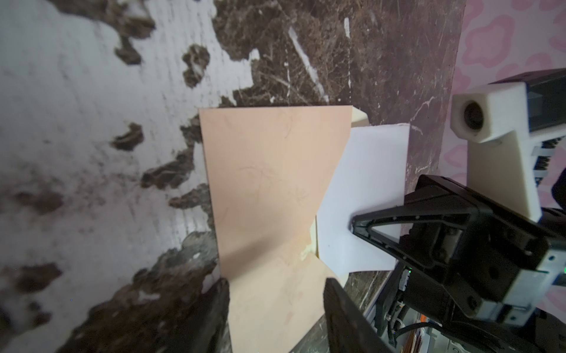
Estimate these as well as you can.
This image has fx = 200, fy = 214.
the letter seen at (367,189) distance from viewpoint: 160 millimetres.
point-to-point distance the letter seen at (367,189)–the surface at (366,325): 111 millimetres.
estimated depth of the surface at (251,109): 91 millimetres.
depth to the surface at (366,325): 64 millimetres.
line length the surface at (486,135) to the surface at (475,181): 50 millimetres.
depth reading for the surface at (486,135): 130 millimetres.
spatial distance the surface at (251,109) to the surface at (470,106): 159 millimetres.
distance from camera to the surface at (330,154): 137 millimetres.
